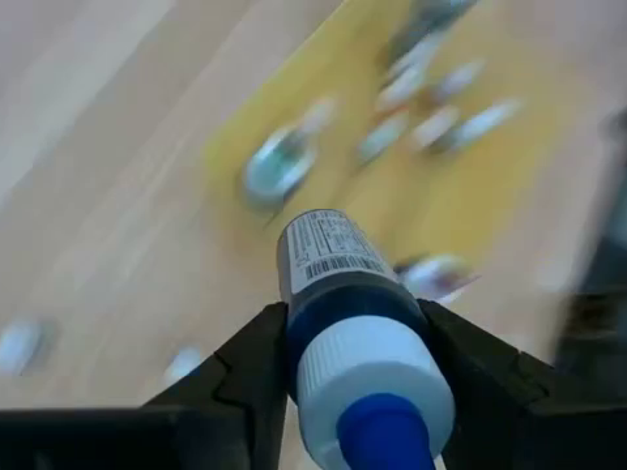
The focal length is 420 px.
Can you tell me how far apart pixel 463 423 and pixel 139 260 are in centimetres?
25.9

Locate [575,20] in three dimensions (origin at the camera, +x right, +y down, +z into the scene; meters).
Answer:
(0.290, -0.238, 0.470)

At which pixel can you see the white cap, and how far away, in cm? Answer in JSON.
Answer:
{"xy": [372, 372], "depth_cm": 7.0}

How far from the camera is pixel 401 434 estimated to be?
64 millimetres

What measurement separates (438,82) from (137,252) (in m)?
0.303

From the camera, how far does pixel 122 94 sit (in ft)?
1.008

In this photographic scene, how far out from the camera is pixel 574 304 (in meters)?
0.380

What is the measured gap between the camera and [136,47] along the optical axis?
318mm

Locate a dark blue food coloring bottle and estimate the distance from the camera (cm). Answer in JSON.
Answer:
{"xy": [341, 266], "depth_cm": 9.8}

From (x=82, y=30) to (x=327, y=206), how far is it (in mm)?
224

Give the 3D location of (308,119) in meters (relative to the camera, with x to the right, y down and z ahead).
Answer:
(-0.004, -0.095, 0.348)

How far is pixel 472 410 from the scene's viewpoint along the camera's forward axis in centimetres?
7.2

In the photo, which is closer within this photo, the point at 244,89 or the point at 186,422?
the point at 186,422

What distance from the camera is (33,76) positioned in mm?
291

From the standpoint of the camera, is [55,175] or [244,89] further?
[244,89]

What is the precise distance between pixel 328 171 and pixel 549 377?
0.290 m

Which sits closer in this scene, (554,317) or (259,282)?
(259,282)

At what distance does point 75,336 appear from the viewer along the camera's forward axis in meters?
0.267

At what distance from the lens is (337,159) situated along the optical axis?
34.9 cm
